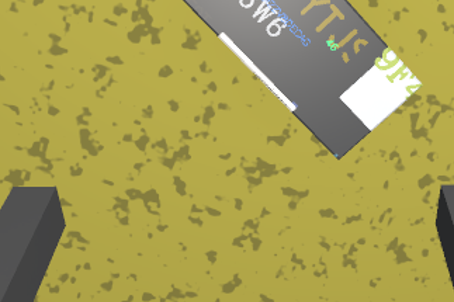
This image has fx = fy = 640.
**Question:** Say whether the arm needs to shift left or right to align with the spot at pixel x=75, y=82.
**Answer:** Left.

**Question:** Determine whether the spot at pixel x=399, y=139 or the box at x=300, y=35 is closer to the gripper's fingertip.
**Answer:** The box at x=300, y=35.

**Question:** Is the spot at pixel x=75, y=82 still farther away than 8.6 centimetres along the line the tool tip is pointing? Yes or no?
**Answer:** Yes.

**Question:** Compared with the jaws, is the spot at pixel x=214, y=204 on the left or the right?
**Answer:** Left.

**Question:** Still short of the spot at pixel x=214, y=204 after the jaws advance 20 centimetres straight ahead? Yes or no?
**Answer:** No.

